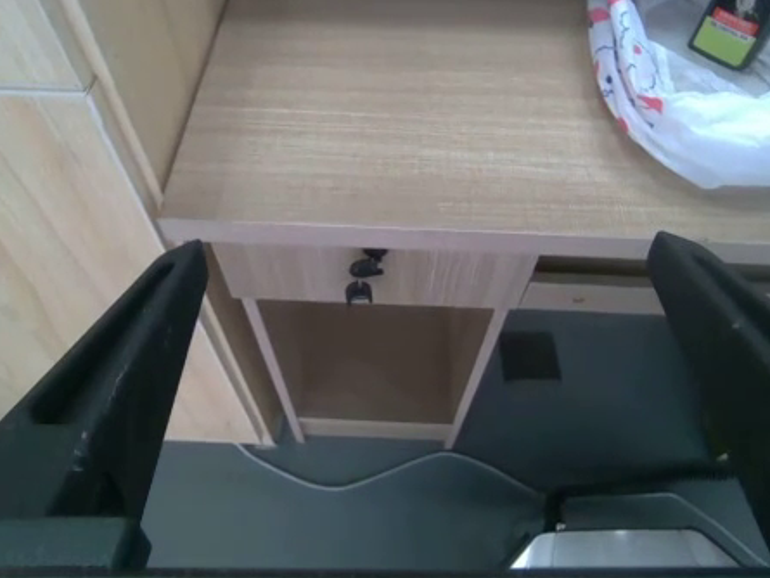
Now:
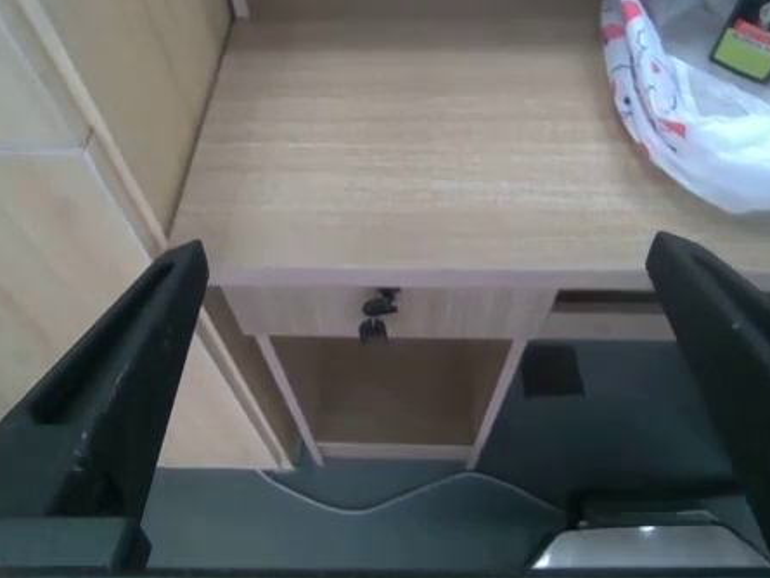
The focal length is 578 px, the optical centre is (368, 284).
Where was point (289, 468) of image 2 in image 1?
[270, 443]
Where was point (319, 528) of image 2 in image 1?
[298, 503]
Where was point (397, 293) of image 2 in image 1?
[383, 255]
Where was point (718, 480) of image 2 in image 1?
[687, 464]
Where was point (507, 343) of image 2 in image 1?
[488, 313]
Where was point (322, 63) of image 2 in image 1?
[317, 35]
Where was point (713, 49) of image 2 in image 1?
[692, 36]
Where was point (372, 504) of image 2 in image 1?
[351, 481]
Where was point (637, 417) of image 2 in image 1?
[611, 403]
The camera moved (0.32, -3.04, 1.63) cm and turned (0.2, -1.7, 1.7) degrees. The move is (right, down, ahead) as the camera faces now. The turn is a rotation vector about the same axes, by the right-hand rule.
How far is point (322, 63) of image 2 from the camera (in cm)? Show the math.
In image 1: (317, 35)
Lens distortion: small
Without the rotation = (317, 35) rotated by (-0.2, 1.7, -1.7) degrees = (327, 39)
Disparity in y = 39 − 63 = -24 px
Pixels from centre = 39 − 284 = -245 px
Depth = (focal length × move down − pixels from centre × move ahead) ÷ disparity = (578 × (-3.04) − (-245) × 1.63) ÷ (-24) = (-1757.12 − (-399.35)) ÷ (-24) = -1357.77 ÷ (-24) = 56.6 cm
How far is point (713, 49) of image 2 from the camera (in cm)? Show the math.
In image 1: (692, 36)
Lens distortion: small
Without the rotation = (692, 36) rotated by (-0.2, 1.7, -1.7) degrees = (707, 24)
Disparity in y = 24 − 49 = -25 px
Pixels from centre = 24 − 284 = -260 px
Depth = (focal length × move down − pixels from centre × move ahead) ÷ disparity = (578 × (-3.04) − (-260) × 1.63) ÷ (-25) = (-1757.12 − (-423.8)) ÷ (-25) = -1333.32 ÷ (-25) = 53.3 cm
